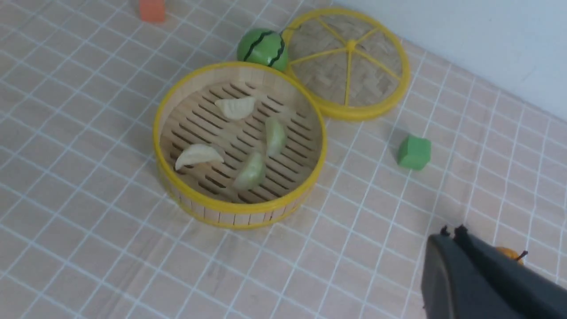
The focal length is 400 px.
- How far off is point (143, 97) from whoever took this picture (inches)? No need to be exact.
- 23 inches
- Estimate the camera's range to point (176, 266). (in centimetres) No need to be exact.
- 49 centimetres
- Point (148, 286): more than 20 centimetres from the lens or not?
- Yes
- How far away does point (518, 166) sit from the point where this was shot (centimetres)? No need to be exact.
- 64 centimetres
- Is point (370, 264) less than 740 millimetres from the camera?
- Yes
